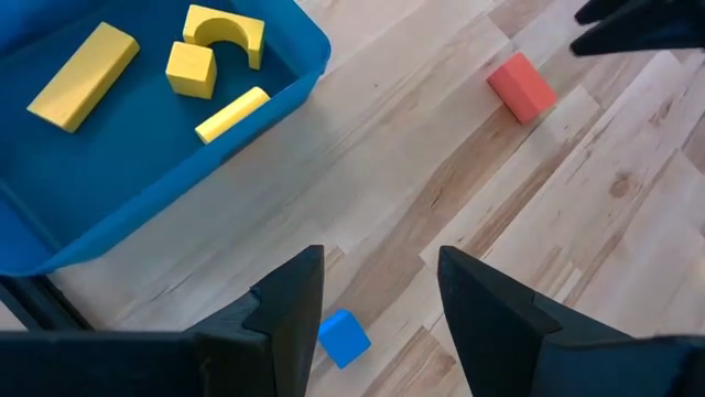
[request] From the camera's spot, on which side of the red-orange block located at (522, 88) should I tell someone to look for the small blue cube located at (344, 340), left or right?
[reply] left
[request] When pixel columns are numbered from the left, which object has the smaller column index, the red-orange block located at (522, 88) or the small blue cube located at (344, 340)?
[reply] the small blue cube
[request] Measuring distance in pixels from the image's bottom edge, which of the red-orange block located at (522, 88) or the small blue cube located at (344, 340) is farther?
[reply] the red-orange block
